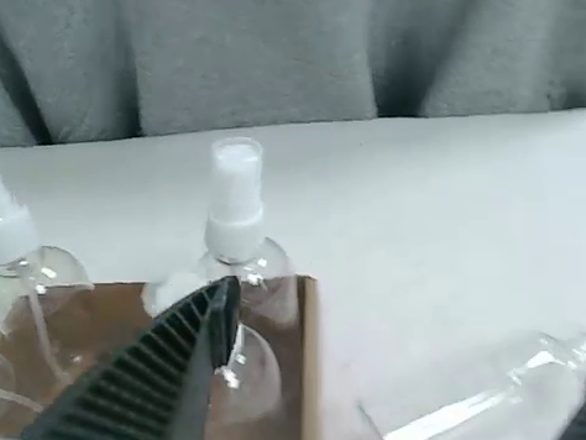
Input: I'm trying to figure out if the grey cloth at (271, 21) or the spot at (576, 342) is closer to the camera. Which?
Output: The spot at (576, 342)
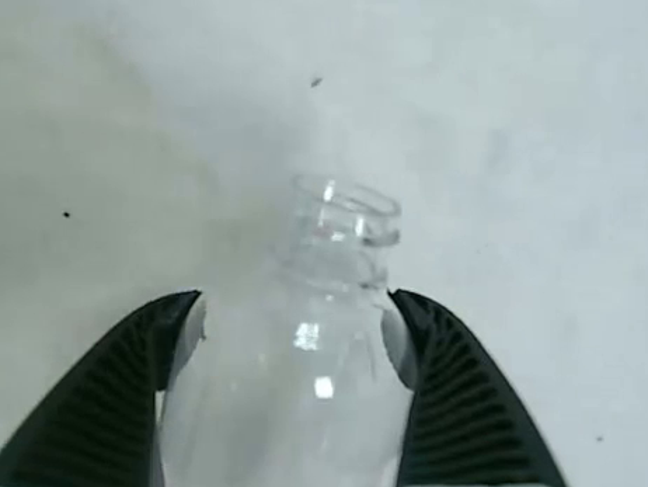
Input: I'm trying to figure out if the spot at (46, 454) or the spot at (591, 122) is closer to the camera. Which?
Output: The spot at (46, 454)
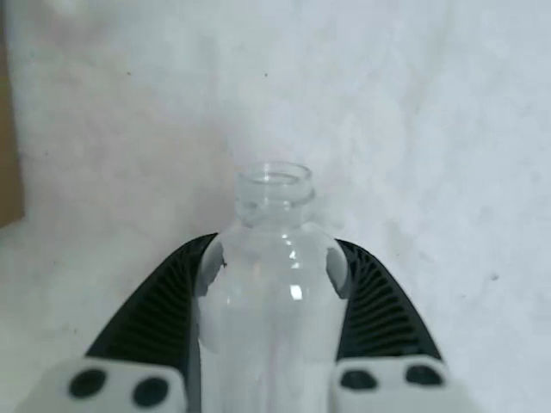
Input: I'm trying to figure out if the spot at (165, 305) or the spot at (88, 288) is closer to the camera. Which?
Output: The spot at (165, 305)
